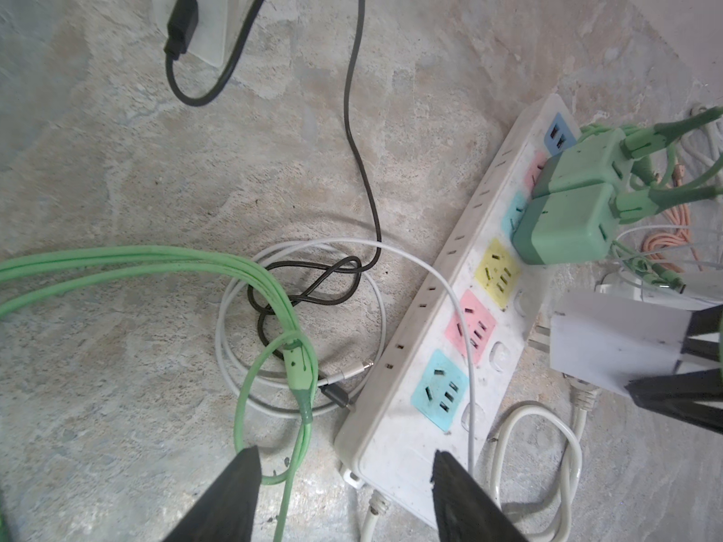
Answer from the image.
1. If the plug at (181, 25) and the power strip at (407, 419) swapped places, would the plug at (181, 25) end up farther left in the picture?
no
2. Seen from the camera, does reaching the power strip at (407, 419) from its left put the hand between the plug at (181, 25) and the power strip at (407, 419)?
yes
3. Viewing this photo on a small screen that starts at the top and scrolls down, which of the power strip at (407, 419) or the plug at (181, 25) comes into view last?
the power strip
